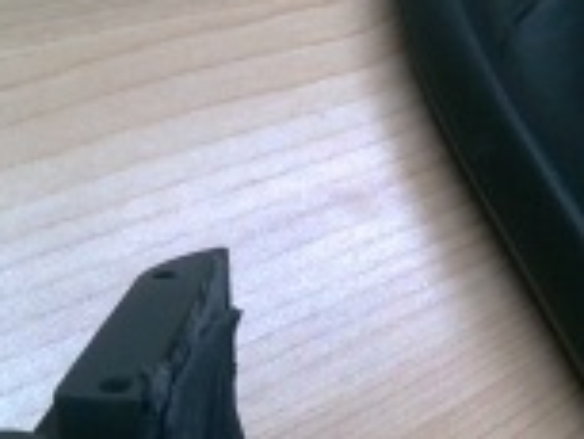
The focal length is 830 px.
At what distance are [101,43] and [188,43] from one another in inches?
0.74

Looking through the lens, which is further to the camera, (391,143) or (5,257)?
(391,143)

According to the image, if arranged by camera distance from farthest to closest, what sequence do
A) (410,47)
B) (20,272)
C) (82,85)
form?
(410,47)
(82,85)
(20,272)

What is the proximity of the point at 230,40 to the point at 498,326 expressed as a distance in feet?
0.288

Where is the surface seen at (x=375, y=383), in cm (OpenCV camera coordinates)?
(1.7, 3.4, 16.6)

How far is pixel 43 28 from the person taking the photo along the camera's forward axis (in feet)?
0.597

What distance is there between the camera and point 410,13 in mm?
197

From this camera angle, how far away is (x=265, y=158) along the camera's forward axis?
182 mm

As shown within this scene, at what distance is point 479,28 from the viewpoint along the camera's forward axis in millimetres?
189

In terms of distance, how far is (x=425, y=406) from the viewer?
167mm

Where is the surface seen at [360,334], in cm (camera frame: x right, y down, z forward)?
(1.4, 2.4, 17.0)

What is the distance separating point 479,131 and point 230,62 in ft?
0.187

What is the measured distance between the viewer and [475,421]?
0.551 ft

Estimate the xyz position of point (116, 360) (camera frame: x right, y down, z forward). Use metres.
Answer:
(-0.016, 0.013, 0.078)

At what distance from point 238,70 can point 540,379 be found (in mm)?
96

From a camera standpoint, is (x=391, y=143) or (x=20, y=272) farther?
(x=391, y=143)

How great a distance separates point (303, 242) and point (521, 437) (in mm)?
62

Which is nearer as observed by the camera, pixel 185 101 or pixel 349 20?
pixel 185 101

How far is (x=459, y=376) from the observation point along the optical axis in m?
0.172

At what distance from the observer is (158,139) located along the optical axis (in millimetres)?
178

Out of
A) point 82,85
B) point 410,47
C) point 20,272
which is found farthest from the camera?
point 410,47

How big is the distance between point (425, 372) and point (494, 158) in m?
0.048

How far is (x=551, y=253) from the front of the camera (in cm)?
17.0
